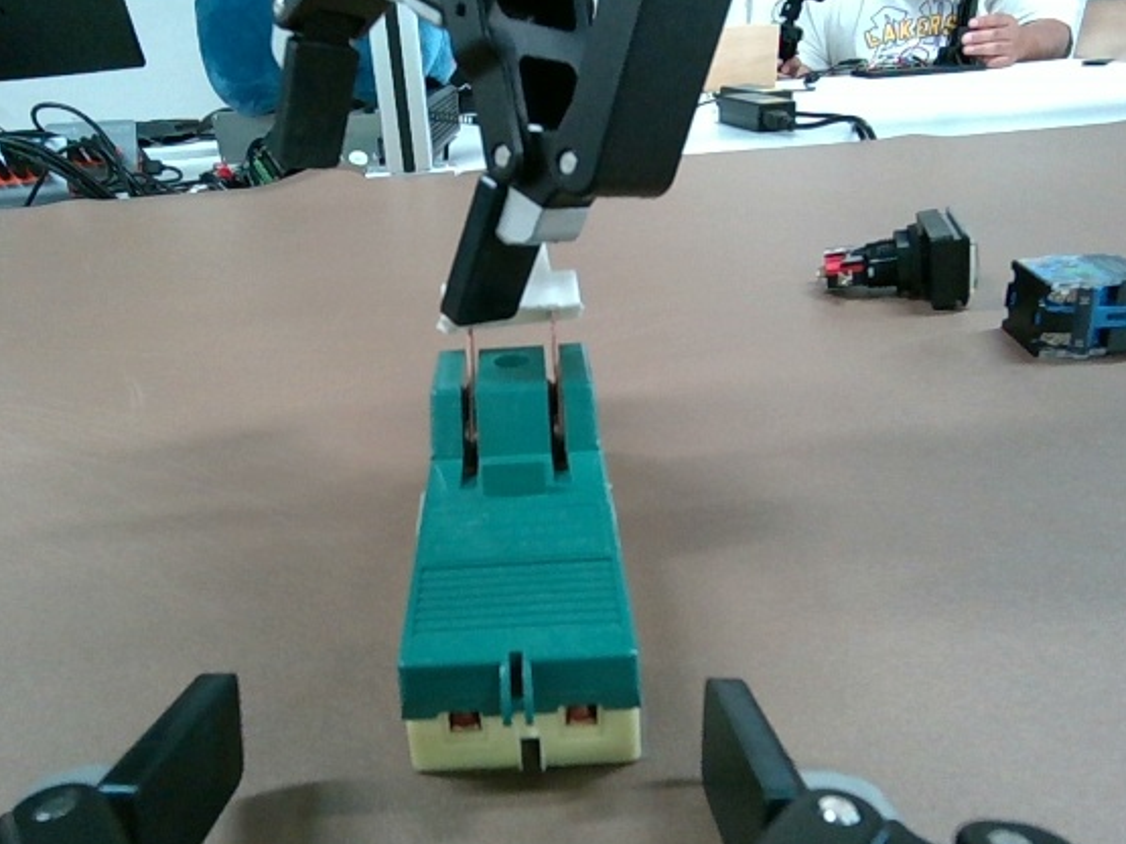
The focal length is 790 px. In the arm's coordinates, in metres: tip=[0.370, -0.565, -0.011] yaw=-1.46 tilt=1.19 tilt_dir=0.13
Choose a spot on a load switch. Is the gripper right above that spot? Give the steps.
Load switch: at (518, 577)
Where the gripper would land: (472, 721)
Gap right in the image: about 0.011 m
Gap up in the image: about 0.007 m
Image right, in the arm's axes = (cos(yaw), sin(yaw)) = (cos(-1.46), sin(-1.46)) = (0.111, -0.994)
Image up, in the arm's axes = (-sin(yaw), cos(yaw)) = (0.994, 0.111)
Move = gap right * image right + gap up * image up = 0.011 * (0.111, -0.994) + 0.007 * (0.994, 0.111) = (0.008, -0.010) m
Goal = tip + move = (0.370, -0.565) + (0.008, -0.010) = (0.378, -0.575) m
Distance to move = sqrt(0.008^2 + (-0.010)^2) = 0.013 m
Lined up (within 0.02 m)? 0.013 < 0.02, so yes
